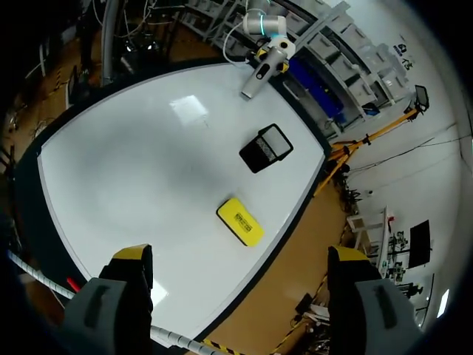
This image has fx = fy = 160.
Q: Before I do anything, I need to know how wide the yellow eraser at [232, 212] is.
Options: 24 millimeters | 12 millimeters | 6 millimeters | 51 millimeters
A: 51 millimeters
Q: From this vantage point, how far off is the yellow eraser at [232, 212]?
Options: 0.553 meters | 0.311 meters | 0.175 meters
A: 0.311 meters
